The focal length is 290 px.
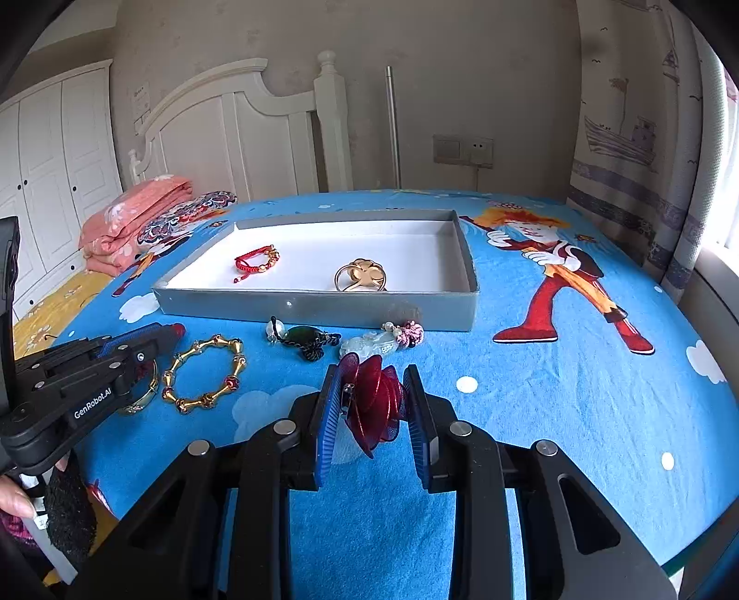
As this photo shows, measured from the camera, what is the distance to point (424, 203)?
1.445 ft

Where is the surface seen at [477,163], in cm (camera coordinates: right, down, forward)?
(30.4, -40.7, 70.8)

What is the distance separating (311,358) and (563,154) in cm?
84.3

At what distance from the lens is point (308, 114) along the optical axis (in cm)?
74.6

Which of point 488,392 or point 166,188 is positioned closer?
point 488,392

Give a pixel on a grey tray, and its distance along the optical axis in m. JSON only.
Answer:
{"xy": [323, 311], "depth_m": 0.196}

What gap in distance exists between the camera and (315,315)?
0.655 ft

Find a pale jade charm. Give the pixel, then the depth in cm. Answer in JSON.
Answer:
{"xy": [374, 344], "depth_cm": 17.1}

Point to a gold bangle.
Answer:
(140, 401)

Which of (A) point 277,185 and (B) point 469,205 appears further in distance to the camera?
(A) point 277,185

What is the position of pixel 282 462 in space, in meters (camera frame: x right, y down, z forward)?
(-0.023, 0.040, 0.062)

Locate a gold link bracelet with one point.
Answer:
[203,373]

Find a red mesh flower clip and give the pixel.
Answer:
[376, 406]

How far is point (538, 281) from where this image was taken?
233mm

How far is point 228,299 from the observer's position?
205 mm

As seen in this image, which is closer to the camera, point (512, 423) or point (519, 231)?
point (512, 423)

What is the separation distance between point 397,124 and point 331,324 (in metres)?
0.762

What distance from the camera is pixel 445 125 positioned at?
0.677m

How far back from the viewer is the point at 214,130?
2.868ft

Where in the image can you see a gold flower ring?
(362, 275)

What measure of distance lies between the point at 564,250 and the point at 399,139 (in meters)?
0.650

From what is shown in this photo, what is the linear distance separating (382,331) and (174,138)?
148.6 centimetres

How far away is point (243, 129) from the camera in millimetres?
840
